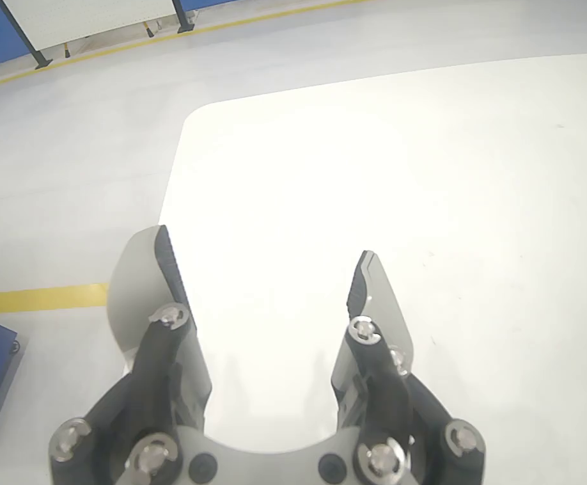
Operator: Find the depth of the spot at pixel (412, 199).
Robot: That's 361 mm.
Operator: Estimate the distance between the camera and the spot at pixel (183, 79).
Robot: Close to 2123 mm.
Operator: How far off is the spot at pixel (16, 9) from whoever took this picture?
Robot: The camera is 2312 mm from the spot at pixel (16, 9).
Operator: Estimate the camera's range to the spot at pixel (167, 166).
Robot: About 1594 mm from the camera.
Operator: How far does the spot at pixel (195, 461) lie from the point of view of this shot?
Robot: It's about 59 mm away.
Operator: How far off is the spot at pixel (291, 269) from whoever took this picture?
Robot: It's about 323 mm away.
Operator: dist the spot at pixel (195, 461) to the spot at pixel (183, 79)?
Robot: Roughly 2499 mm.
